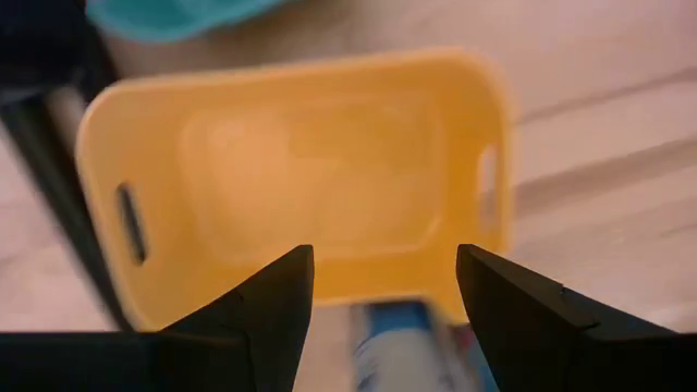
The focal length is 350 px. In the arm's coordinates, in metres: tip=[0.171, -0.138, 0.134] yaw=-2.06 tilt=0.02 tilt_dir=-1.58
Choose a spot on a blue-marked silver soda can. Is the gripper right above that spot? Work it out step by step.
Blue-marked silver soda can: pixel (405, 343)
Going straight down, the gripper lands at: (363, 157)
Gap right in the image ≈ 0.022 m
Gap up in the image ≈ -0.092 m
Image right, in the arm's axes = (cos(yaw), sin(yaw)) = (cos(-2.06), sin(-2.06)) = (-0.470, -0.883)
Image up, in the arm's axes = (-sin(yaw), cos(yaw)) = (0.883, -0.470)
Move = gap right × image right + gap up × image up = 0.022 × (-0.470, -0.883) + (-0.092) × (0.883, -0.470) = (-0.092, 0.024) m
New position = tip + move = (0.171, -0.138) + (-0.092, 0.024) = (0.079, -0.114) m
Length of the move = √((-0.092)² + 0.024²) = 0.095 m
Lined up (within 0.02 m)? 0.095 ≥ 0.02, so no
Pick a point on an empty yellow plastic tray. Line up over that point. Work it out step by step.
Empty yellow plastic tray: pixel (306, 175)
Going straight down, the gripper lands at: (363, 157)
Gap right in the image ≈ -0.041 m
Gap up in the image ≈ -0.013 m
Image right, in the arm's axes = (cos(yaw), sin(yaw)) = (cos(-2.06), sin(-2.06)) = (-0.470, -0.883)
Image up, in the arm's axes = (-sin(yaw), cos(yaw)) = (0.883, -0.470)
Move = gap right × image right + gap up × image up = -0.041 × (-0.470, -0.883) + (-0.013) × (0.883, -0.470) = (0.008, 0.042) m
New position = tip + move = (0.171, -0.138) + (0.008, 0.042) = (0.179, -0.096) m
Length of the move = √(0.008² + 0.042²) = 0.043 m
Already lined up (within 0.02 m)? 0.043 ≥ 0.02, so no
